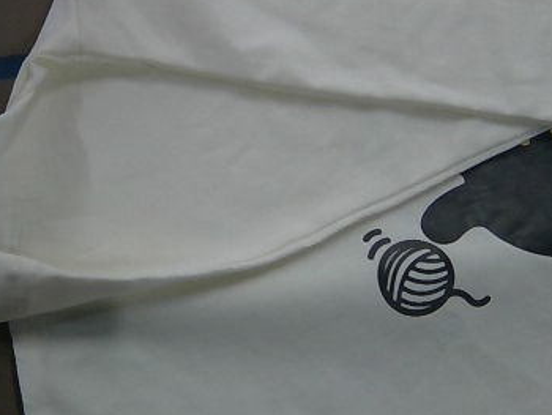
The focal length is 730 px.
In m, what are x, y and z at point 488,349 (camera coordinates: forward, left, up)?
(0.308, -0.085, -0.057)

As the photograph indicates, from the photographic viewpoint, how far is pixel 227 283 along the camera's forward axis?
29.8 centimetres

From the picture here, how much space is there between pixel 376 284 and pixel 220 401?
0.078 metres

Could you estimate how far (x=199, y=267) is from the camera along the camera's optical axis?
294 mm

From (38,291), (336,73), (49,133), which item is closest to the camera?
(38,291)

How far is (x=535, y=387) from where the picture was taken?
1.009 ft

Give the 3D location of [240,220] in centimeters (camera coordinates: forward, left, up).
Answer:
(30.3, 1.5, -0.5)

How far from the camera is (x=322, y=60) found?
31.9 cm

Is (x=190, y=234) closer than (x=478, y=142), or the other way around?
(x=190, y=234)

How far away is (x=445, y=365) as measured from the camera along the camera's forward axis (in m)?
0.304

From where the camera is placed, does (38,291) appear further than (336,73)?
No

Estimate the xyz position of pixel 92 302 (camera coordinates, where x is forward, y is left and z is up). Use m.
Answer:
(0.288, 0.073, -0.038)

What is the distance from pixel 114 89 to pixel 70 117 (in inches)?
0.87

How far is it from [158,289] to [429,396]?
0.379 feet

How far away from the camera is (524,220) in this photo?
1.050 feet

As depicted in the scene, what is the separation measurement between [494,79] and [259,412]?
0.174 meters

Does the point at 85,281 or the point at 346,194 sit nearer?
the point at 85,281

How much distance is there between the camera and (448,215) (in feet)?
1.036

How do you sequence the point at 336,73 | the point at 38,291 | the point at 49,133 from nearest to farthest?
the point at 38,291 < the point at 49,133 < the point at 336,73

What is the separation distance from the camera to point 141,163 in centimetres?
30.1

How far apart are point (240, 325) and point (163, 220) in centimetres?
5.3

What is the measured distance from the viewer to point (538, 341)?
1.022 feet
